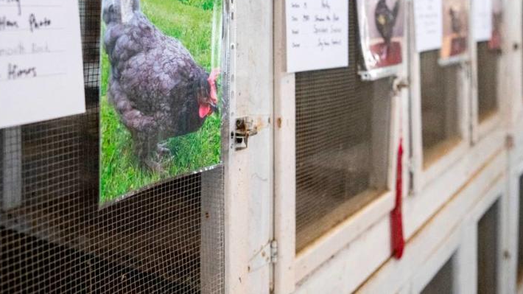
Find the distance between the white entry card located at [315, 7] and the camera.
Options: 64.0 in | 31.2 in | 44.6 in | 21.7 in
44.6 in
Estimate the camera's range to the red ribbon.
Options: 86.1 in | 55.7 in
55.7 in
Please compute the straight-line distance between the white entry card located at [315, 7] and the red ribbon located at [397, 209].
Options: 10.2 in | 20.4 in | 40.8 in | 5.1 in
20.4 in
